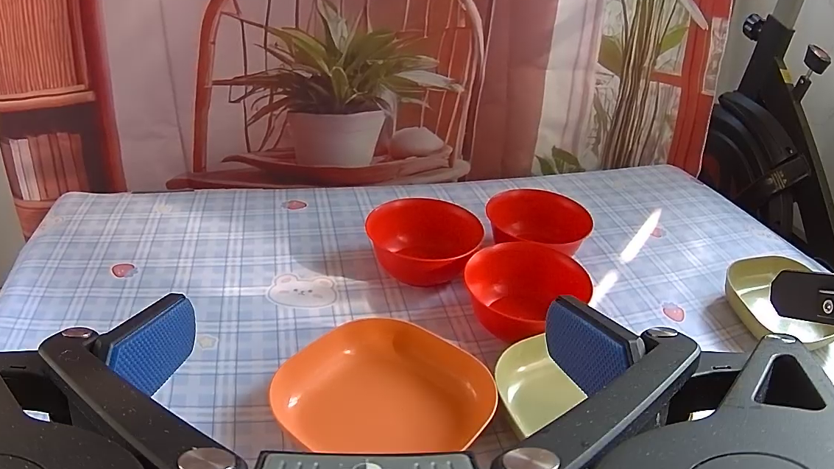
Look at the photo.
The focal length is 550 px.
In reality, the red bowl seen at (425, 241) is 11.0cm wide.
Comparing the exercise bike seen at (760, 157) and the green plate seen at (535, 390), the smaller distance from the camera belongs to the green plate.
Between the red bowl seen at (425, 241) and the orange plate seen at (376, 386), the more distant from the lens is the red bowl.
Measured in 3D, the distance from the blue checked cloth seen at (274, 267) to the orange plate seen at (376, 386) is 19.5cm.
